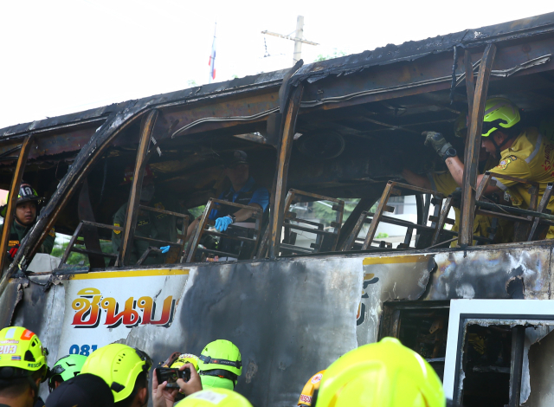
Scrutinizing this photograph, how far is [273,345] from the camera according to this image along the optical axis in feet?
15.5

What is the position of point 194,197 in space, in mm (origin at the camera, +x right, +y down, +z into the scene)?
(-1241, -84, 9305)

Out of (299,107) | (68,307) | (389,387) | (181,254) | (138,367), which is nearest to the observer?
(389,387)

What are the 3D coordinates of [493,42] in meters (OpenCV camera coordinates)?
(1.43, -1.06, 4.09)

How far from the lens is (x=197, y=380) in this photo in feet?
10.7

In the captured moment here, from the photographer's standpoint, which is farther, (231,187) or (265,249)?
(231,187)

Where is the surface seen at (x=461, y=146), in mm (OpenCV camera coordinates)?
(2004, -615, 6723)

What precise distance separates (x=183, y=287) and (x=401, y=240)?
1693 cm

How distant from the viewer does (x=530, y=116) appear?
522cm

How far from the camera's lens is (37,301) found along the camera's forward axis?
661 centimetres

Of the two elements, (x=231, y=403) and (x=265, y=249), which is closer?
(x=231, y=403)

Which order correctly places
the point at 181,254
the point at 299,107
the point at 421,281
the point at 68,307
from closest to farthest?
1. the point at 421,281
2. the point at 299,107
3. the point at 68,307
4. the point at 181,254

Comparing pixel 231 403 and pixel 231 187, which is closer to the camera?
pixel 231 403

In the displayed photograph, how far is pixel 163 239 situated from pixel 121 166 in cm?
157

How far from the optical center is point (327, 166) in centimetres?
756

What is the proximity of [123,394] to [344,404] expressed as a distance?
1.85 meters

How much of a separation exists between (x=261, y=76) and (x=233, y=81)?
0.34m

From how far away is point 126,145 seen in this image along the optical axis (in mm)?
6941

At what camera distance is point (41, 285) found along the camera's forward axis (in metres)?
6.60

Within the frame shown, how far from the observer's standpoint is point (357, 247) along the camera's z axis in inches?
299

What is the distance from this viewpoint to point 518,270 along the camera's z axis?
11.7ft

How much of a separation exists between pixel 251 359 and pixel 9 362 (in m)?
1.93

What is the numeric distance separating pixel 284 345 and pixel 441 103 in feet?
8.50
